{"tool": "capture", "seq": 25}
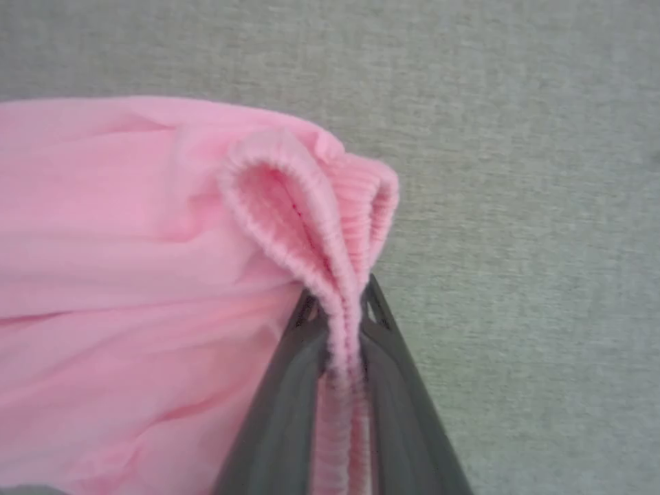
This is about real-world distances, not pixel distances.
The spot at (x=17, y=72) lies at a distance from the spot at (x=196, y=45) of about 2 inches.
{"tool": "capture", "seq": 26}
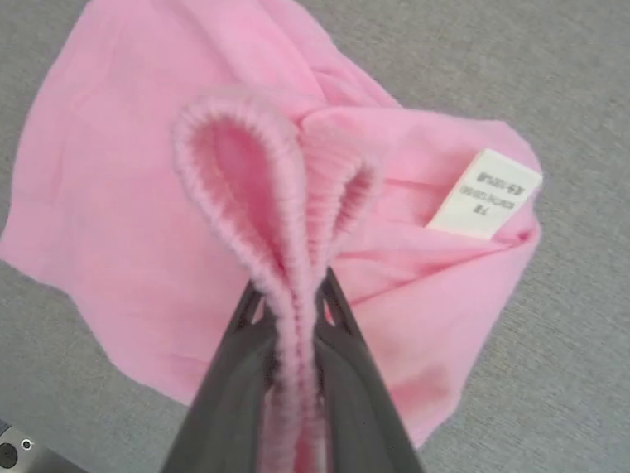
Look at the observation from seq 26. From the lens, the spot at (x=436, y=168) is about 7 inches away.
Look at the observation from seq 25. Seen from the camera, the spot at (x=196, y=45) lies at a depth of 4 inches.
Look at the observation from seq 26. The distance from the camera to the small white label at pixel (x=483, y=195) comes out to 6 inches.
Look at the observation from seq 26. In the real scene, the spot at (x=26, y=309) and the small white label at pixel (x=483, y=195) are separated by 8 inches, point to point.
